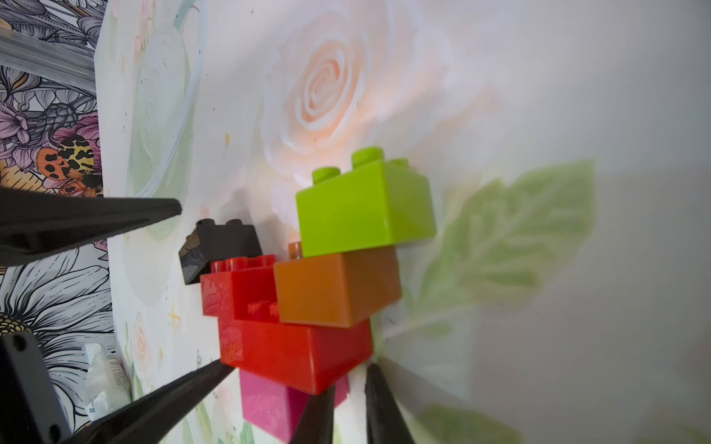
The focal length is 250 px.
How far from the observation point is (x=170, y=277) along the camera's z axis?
25.2 centimetres

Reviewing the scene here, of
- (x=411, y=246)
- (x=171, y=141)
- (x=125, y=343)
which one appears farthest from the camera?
(x=125, y=343)

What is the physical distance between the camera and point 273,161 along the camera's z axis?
5.47 inches

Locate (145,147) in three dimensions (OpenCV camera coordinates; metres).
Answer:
(-0.236, -0.092, 0.288)

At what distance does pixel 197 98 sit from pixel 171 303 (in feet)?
0.607

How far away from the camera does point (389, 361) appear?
0.098m

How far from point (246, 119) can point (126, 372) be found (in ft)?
1.548

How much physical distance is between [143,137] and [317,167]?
29.5 cm

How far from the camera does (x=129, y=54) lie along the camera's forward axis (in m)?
0.317

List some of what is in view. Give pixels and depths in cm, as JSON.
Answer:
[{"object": "long red brick", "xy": [293, 353], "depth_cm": 8.6}, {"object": "pink brick", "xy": [265, 403], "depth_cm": 10.3}]

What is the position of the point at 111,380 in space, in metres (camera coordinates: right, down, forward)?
(-0.345, 0.201, 0.360)

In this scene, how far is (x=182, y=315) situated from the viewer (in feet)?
0.773

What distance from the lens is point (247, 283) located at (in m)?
0.116

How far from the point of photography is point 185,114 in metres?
0.213

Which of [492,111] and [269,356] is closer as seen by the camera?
[492,111]

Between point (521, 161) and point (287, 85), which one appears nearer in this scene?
point (521, 161)

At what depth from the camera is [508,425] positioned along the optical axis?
2.91 inches

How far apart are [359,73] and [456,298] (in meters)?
0.088
